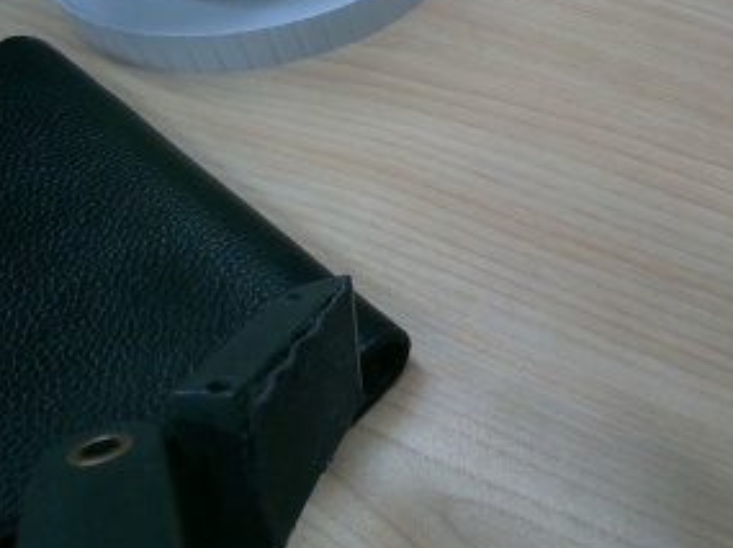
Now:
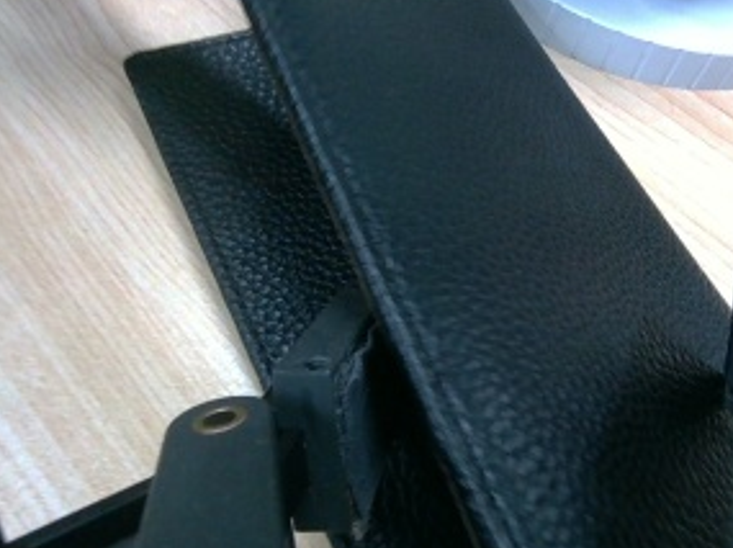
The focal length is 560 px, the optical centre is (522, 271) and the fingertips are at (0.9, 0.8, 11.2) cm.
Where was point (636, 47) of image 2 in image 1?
[235, 42]
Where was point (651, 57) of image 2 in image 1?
[252, 45]
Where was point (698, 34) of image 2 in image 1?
[288, 11]
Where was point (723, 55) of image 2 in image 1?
[307, 17]
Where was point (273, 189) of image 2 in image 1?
out of view
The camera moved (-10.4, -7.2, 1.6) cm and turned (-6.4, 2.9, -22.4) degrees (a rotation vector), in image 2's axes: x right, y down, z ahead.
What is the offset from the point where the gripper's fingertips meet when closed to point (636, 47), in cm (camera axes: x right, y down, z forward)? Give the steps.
Same point in image 1: (235, 42)
Lens distortion: small
Without the rotation = (235, 42) rotated by (6.4, -2.9, 22.4) degrees = (311, -149)
Disparity in x = 311 - 636 = -325 px
Pixels from centre = 311 - 522 = -211 px
Depth = (focal length * move right - pixels from centre * move ahead) / disparity = (560 * (-10.4) - (-211) * 1.6) / (-325) = (-5824 - (-337.6)) / (-325) = -5486.4 / (-325) = 16.9 cm
Right of the camera = (x - centre x) * depth / focal length = (636 - 522) * 16.9 / 560 = 3.4 cm
Down from the camera = (y - centre y) * depth / focal length = (47 - 271) * 16.9 / 560 = -6.8 cm
From the fingertips = (right, down, depth) - fingertips = (3.4, -6.8, 16.9) - (0.9, 0.8, 11.2) = (2.5, -7.6, 5.7) cm
Between the fingers? no
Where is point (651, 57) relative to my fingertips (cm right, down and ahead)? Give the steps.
Same point in image 1: (252, 45)
Lens distortion: small
Without the rotation = (252, 45) rotated by (6.4, -2.9, 22.4) degrees = (328, -138)
Disparity in x = 328 - 651 = -323 px
Pixels from centre = 328 - 522 = -194 px
Depth = (focal length * move right - pixels from centre * move ahead) / disparity = (560 * (-10.4) - (-194) * 1.6) / (-323) = (-5824 - (-310.4)) / (-323) = -5513.6 / (-323) = 17.1 cm
Right of the camera = (x - centre x) * depth / focal length = (651 - 522) * 17.1 / 560 = 3.9 cm
Down from the camera = (y - centre y) * depth / focal length = (57 - 271) * 17.1 / 560 = -6.5 cm
From the fingertips = (right, down, depth) - fingertips = (3.9, -6.5, 17.1) - (0.9, 0.8, 11.2) = (3.0, -7.3, 5.9) cm
Between the fingers? no
